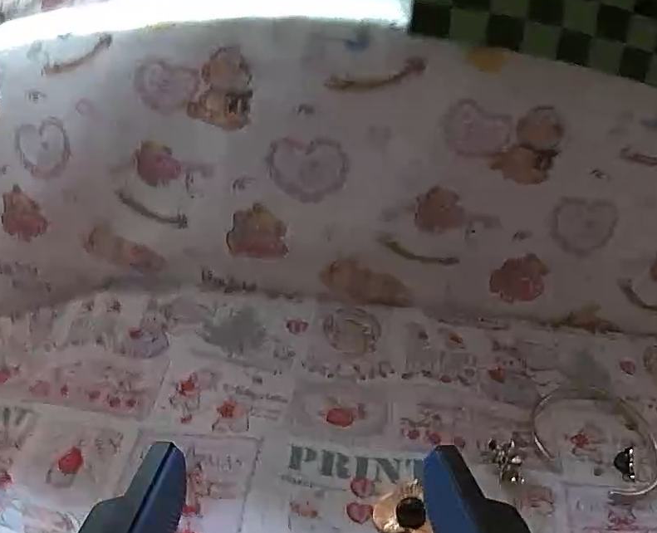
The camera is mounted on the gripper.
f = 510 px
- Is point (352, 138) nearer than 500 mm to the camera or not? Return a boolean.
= True
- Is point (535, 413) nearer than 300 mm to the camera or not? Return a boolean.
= True
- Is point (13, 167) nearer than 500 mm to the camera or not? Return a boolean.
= True
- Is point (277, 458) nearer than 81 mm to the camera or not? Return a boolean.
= False
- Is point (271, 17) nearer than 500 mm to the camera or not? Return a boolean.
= True
